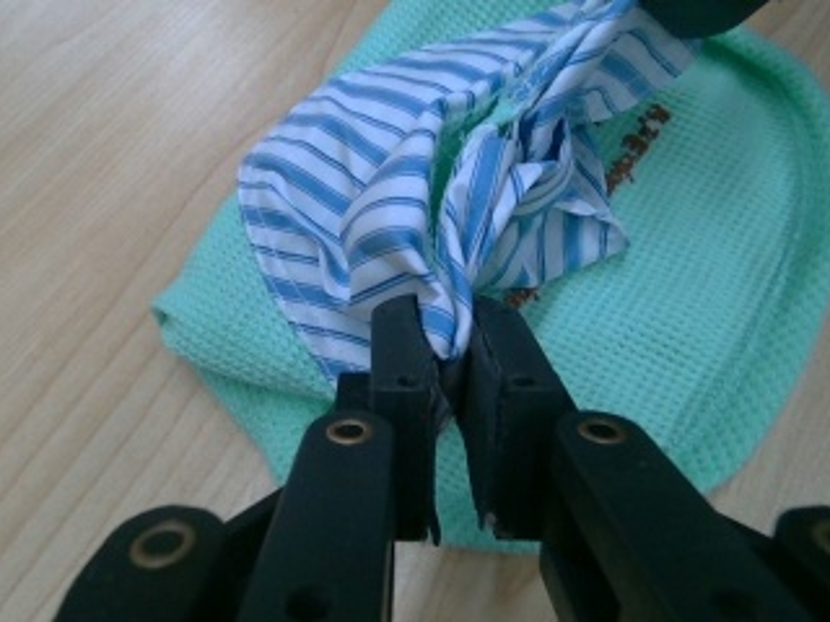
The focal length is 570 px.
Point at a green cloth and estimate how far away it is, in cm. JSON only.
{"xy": [678, 330], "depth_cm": 14.3}
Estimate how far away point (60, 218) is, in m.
0.182
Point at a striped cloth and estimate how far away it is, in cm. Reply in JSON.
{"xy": [424, 187], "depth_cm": 9.6}
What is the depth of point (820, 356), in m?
0.138
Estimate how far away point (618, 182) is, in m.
0.162
